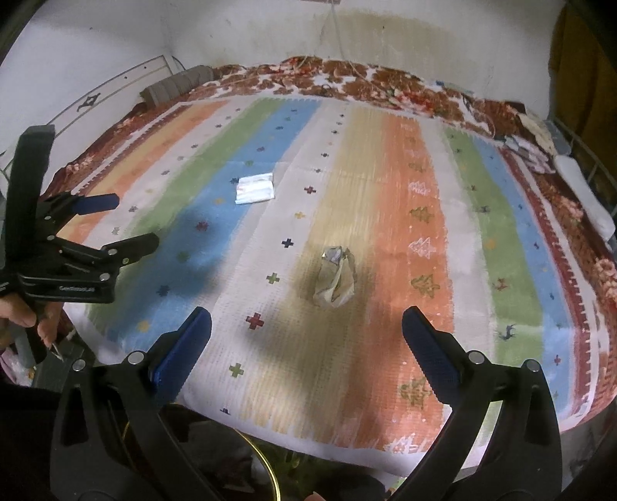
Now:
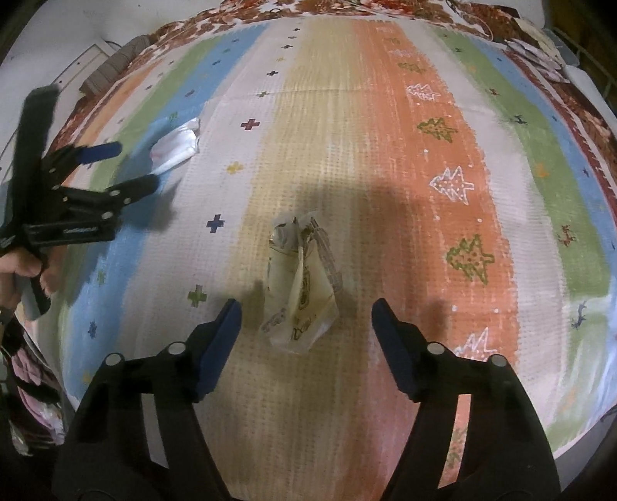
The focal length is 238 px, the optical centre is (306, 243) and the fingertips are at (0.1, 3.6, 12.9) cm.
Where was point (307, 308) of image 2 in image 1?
[340, 288]
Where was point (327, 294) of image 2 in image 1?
[350, 284]
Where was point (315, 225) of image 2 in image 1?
[348, 252]
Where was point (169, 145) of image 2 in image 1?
[252, 186]
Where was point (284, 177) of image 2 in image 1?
[329, 228]
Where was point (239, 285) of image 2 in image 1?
[300, 277]
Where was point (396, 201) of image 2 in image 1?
[388, 251]
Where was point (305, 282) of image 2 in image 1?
[340, 277]
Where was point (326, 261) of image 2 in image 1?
[352, 269]
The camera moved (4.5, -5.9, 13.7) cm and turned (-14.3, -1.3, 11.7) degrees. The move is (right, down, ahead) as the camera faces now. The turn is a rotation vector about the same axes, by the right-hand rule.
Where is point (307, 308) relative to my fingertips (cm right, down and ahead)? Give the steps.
In image 1: (340, 288)
Lens distortion: small
With the camera's turn undone = (340, 288) rotated by (14.3, 1.3, -11.7) degrees = (347, 220)
Shift in y = 220 - 308 = -88 px
Pixels from centre = 220 - 243 = -23 px
Depth = (focal length * move down - pixels from centre * move ahead) / shift = (238 * (-5.9) - (-23) * 13.7) / (-88) = (-1404.2 - (-315.1)) / (-88) = -1089.1 / (-88) = 12.4 cm
Right of the camera = (x - centre x) * depth / focal length = (307 - 306) * 12.4 / 238 = 0.1 cm
Down from the camera = (y - centre y) * depth / focal length = (308 - 243) * 12.4 / 238 = 3.4 cm
From the fingertips = (right, down, depth) - fingertips = (0.1, 3.4, 12.4) - (0.1, 3.6, 12.9) = (0.0, -0.2, -0.5) cm
Between the fingers? yes
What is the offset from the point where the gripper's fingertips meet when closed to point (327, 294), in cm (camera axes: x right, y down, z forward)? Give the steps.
In image 1: (350, 284)
Lens distortion: small
With the camera's turn undone = (350, 284) rotated by (14.3, 1.3, -11.7) degrees = (357, 214)
Shift in y = 214 - 294 = -80 px
Pixels from centre = 214 - 243 = -29 px
Depth = (focal length * move down - pixels from centre * move ahead) / shift = (238 * (-5.9) - (-29) * 13.7) / (-80) = (-1404.2 - (-397.3)) / (-80) = -1006.9 / (-80) = 12.6 cm
Right of the camera = (x - centre x) * depth / focal length = (327 - 306) * 12.6 / 238 = 1.1 cm
Down from the camera = (y - centre y) * depth / focal length = (294 - 243) * 12.6 / 238 = 2.7 cm
From the fingertips = (right, down, depth) - fingertips = (1.1, 2.7, 12.6) - (0.1, 3.6, 12.9) = (1.0, -0.9, -0.3) cm
Between the fingers? maybe
